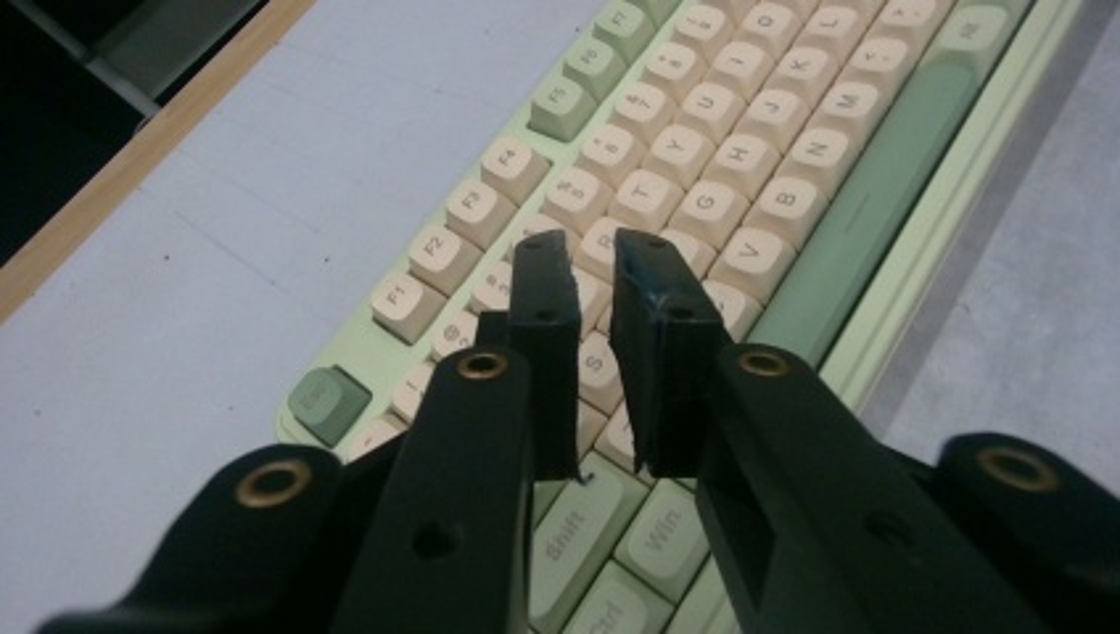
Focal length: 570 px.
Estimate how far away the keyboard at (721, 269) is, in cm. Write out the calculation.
Real span ≈ 13.1 cm
Endpoints: (494, 142), (884, 360)
Span in the image = √((884 - 494)² + (360 - 142)²) = 447 px
Depth = focal length × real span / span in the image = 570 × 13.1 / 447 = 16.7 cm
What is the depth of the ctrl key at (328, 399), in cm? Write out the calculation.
Real span ≈ 1.8 cm
Endpoints: (307, 426), (348, 375)
Span in the image = √((348 - 307)² + (426 - 375)²) = 65 px
Depth = focal length × real span / span in the image = 570 × 1.8 / 65 = 15.8 cm
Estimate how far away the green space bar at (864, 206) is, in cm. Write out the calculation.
Real span ≈ 1.7 cm
Endpoints: (841, 192), (900, 228)
Span in the image = √((900 - 841)² + (228 - 192)²) = 69 px
Depth = focal length × real span / span in the image = 570 × 1.7 / 69 = 14.0 cm
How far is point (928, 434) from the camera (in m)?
0.146
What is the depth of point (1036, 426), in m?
0.139
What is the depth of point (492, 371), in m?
0.077
